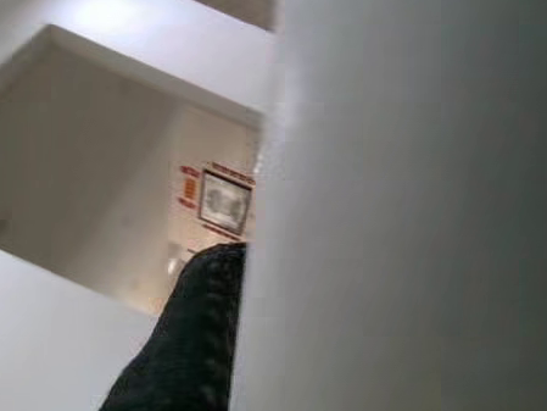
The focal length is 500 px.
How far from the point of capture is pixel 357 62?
5.0cm

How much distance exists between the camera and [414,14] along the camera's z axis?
0.047m

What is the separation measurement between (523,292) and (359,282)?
17 millimetres

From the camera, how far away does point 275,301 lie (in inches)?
2.40

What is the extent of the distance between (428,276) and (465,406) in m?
0.017

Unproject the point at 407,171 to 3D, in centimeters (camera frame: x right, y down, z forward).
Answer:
(1.4, -0.3, 5.0)

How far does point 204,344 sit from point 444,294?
0.106 feet

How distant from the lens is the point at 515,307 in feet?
0.165

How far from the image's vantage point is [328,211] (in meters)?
0.054

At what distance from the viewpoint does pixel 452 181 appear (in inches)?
1.91

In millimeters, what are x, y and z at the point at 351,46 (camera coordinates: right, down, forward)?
(8, -16, 50)

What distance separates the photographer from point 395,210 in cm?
5.1

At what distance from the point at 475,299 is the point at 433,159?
0.051 feet

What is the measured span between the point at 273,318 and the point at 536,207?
0.106ft

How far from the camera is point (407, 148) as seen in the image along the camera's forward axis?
4.9 cm

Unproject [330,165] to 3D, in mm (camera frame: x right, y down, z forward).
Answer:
(6, -4, 54)

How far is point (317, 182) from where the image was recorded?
5.5 centimetres
